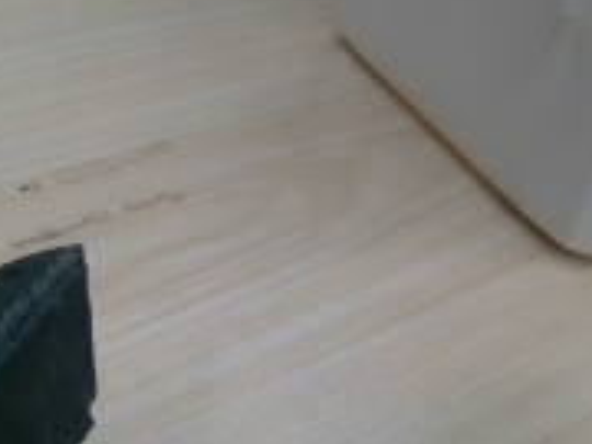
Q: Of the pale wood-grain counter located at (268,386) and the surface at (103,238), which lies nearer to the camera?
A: pale wood-grain counter located at (268,386)
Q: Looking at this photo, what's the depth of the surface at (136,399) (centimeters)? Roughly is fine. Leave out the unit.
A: 18
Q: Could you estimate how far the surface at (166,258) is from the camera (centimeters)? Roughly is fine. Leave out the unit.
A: 22
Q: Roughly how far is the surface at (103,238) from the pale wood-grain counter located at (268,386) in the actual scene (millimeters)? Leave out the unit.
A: 74
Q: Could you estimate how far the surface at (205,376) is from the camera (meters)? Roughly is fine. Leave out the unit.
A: 0.19
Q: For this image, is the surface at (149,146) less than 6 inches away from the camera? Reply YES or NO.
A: NO.
